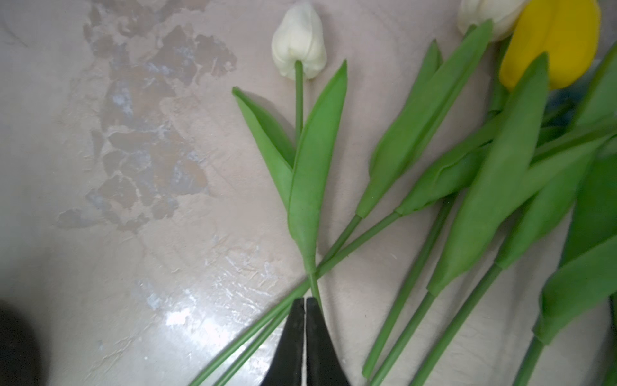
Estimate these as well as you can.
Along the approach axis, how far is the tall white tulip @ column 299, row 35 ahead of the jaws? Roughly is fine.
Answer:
0.09 m
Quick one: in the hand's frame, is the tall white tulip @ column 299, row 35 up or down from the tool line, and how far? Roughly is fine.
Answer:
0.11 m up
